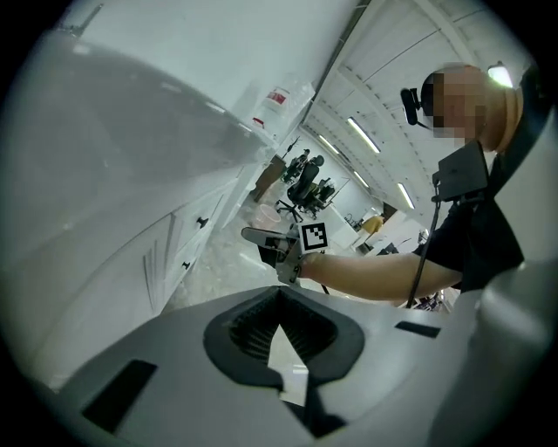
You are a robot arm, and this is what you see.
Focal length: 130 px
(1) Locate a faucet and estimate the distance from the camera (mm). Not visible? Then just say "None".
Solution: None
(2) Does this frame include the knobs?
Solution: Yes
